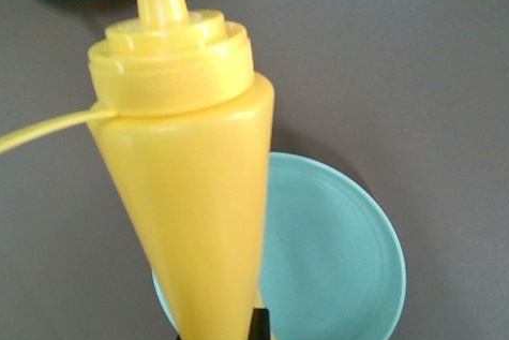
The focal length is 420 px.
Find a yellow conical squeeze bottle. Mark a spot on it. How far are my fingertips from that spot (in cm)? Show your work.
Where the fingertips would meet: pixel (230, 333), depth ≈ 16.4 cm
Yellow conical squeeze bottle: pixel (184, 147), depth ≈ 8.7 cm
Ahead = object depth − fingertip depth = 8.7 − 16.4 = -7.7 cm
Right of the fingertips ≈ -0.4 cm
Down from the fingertips ≈ -6.7 cm
Total distance = √(ahead² + right² + down²) = √((-7.7)² + (-0.4)² + (-6.7)²) = 10.2 cm
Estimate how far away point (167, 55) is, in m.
0.09
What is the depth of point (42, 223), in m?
0.38
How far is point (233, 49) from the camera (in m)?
0.09
